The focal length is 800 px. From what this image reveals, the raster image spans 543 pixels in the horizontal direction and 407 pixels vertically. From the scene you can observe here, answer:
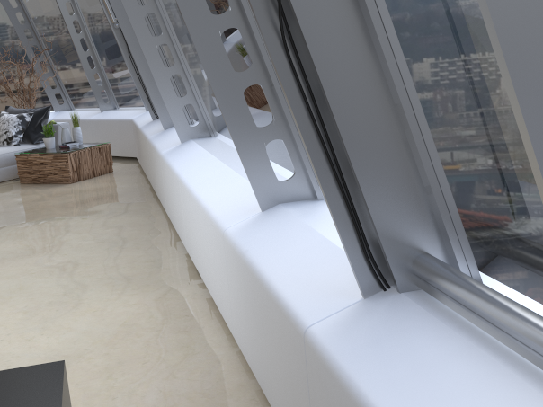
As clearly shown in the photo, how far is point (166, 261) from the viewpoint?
599 cm

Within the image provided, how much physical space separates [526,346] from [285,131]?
227 centimetres

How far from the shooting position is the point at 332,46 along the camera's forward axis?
2.33m

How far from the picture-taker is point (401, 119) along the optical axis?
7.91ft

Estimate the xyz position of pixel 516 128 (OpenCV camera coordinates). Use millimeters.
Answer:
(549, -168, 1811)

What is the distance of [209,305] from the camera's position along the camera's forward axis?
4.90 m

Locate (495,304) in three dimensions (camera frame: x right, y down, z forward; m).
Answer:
(0.56, 0.25, 2.03)

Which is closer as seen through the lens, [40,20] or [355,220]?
[355,220]

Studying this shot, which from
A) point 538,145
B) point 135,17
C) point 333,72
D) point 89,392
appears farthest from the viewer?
point 135,17

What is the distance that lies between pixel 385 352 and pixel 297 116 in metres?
0.75

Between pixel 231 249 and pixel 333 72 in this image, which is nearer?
pixel 333 72

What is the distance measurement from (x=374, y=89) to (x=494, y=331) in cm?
78

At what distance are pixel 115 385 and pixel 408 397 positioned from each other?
2.19 metres

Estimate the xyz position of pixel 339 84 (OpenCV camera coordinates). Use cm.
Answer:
(20, -35, 235)

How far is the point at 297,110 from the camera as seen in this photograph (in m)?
2.43

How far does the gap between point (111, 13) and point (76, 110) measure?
13.8 ft

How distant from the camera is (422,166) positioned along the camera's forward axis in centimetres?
241

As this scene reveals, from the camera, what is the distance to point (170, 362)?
4.04 meters

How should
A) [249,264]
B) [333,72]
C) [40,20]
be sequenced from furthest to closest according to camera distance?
[40,20]
[249,264]
[333,72]

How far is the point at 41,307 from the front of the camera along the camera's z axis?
16.9 ft

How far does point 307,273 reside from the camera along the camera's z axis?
300 cm

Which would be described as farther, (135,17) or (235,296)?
(135,17)

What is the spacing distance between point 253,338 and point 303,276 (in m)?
0.68
